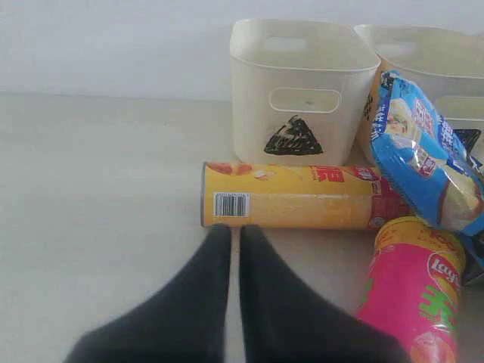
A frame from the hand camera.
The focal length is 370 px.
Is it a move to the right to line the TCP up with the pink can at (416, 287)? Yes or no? Yes
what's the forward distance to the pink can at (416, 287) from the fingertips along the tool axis 10.4 cm
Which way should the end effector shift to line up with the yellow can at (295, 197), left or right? Right
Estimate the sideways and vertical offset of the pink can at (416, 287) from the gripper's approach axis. Right by 11.5 cm and down by 9.2 cm
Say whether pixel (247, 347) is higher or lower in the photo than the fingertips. Lower
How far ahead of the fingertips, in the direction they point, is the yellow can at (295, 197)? 20.6 cm
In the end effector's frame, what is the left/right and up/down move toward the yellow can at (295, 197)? Right by 4.8 cm and down by 7.5 cm
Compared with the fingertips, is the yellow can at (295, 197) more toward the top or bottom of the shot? Top
